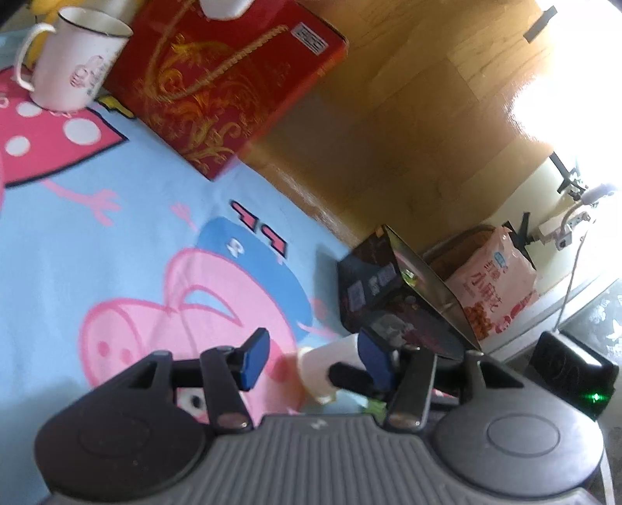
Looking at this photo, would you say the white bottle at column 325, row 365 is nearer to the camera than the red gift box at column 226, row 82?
yes
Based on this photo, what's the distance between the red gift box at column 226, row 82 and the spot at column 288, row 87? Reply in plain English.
Going straight from the red gift box at column 226, row 82 to the spot at column 288, row 87 covers 59 mm.
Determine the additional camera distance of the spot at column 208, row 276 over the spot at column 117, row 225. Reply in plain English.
Behind the spot at column 117, row 225, at a greater camera distance, sits the spot at column 208, row 276, by 41 mm.
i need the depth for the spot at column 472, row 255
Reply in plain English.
From the viewpoint of this photo, the spot at column 472, row 255 is 477 mm away.
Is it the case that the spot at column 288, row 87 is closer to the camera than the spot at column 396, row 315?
yes
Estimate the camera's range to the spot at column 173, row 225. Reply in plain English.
The depth at the spot at column 173, row 225 is 199 mm.
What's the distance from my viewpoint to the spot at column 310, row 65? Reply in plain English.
The spot at column 310, row 65 lies at roughly 210 mm from the camera.
